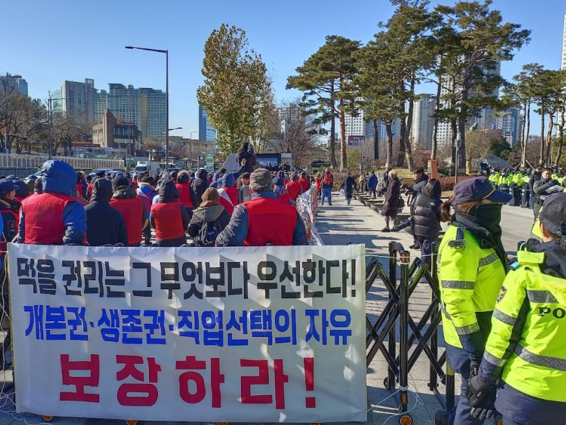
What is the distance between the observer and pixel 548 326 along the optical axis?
2130 mm

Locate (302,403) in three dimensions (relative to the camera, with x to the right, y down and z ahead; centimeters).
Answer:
(14, 139, 343)

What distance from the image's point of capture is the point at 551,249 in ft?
7.12

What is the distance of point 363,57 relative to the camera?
39.2m

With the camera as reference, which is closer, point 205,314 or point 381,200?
point 205,314

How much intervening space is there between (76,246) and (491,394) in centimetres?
295

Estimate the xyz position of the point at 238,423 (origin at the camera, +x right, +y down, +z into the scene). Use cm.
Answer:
(-33, 159, 355)

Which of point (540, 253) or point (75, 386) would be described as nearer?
point (540, 253)

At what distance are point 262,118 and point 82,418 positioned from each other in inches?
1172

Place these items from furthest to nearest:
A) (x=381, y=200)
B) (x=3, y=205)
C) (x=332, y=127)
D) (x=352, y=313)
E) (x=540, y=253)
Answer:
(x=332, y=127)
(x=381, y=200)
(x=3, y=205)
(x=352, y=313)
(x=540, y=253)

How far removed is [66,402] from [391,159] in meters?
45.6

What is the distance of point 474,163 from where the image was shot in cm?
6902

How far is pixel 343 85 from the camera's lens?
1660 inches

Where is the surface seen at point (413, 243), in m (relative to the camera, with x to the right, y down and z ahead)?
(3.11, 0.74, 11.20)

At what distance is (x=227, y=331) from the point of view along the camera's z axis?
11.3 ft

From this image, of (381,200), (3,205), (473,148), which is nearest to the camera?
(3,205)

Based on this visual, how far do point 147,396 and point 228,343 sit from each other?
2.40 feet

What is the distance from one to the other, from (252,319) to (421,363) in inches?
82.1

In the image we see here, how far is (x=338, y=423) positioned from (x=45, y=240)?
2.91 metres

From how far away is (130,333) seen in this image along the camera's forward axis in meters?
3.50

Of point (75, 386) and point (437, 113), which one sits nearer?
point (75, 386)

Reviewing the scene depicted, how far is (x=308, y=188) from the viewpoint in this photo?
59.4 feet

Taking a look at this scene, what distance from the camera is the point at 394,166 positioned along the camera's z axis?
149 feet
